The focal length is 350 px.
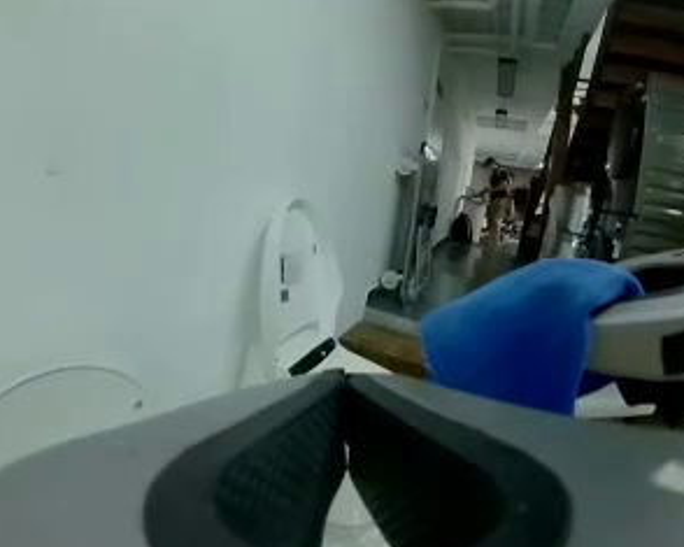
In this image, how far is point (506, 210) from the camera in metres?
4.433

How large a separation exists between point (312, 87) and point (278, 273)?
2.247 feet

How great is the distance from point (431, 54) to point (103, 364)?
2.868m

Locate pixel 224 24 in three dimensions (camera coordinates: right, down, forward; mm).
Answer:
(-299, -614, 709)

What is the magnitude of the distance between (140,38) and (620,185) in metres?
2.579

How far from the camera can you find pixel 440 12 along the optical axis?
7.856 ft

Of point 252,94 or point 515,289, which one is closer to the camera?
point 515,289

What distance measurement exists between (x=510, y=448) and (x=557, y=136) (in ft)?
13.100

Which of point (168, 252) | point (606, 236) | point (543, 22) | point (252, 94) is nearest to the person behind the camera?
point (168, 252)

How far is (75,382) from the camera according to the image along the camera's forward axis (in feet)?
1.393

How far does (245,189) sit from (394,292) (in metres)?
1.663

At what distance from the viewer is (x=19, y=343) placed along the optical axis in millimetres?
522

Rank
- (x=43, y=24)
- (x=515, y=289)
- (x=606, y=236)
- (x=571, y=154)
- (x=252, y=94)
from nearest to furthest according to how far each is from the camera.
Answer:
(x=515, y=289) → (x=43, y=24) → (x=252, y=94) → (x=606, y=236) → (x=571, y=154)

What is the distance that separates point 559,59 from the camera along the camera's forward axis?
274.6cm

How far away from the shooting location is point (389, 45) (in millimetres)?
1656

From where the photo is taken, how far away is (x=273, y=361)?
41.51 inches

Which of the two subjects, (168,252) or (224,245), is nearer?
(168,252)

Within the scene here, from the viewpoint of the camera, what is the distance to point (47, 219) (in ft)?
1.697

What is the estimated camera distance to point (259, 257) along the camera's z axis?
3.754 feet

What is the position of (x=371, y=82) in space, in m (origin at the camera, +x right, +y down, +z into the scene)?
(0.151, -0.939, 1.564)

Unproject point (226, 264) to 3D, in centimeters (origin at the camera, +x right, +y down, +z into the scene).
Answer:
(-33.8, -2.1, 100.9)

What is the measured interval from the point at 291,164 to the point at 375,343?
127.4 centimetres

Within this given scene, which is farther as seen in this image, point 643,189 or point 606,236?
point 606,236
